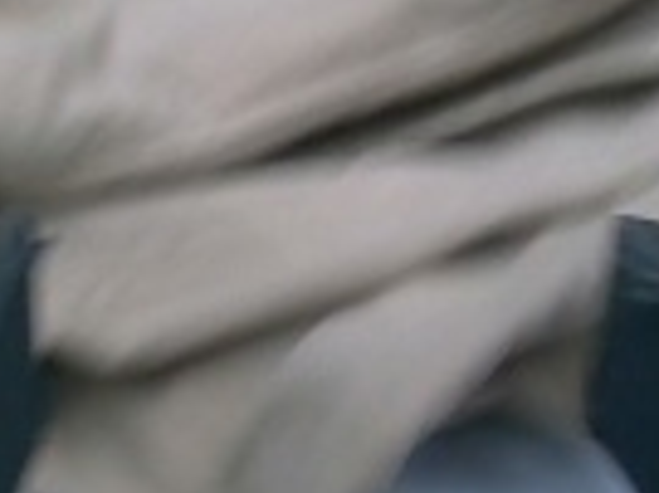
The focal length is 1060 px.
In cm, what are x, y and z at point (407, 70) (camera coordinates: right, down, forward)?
(1.0, -2.4, 14.9)

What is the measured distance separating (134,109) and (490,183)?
4.9 centimetres

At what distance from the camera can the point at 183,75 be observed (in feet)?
0.500

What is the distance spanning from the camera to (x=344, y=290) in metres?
0.123

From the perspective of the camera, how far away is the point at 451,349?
0.363 feet

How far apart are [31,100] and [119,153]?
0.018 metres

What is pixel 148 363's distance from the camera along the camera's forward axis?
122 millimetres

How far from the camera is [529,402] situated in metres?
0.140

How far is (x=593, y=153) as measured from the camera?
0.466 feet

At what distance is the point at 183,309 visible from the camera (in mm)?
123

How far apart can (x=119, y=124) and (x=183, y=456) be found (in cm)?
5.1

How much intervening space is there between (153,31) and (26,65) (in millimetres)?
20

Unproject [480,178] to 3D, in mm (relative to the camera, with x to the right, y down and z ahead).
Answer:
(19, -9, 139)

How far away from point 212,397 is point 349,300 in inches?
0.76

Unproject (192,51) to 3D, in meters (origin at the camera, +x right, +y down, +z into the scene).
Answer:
(-0.020, -0.029, 0.156)

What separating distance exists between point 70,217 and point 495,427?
2.59 inches

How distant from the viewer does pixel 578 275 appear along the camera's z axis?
0.119m

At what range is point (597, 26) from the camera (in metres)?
0.156
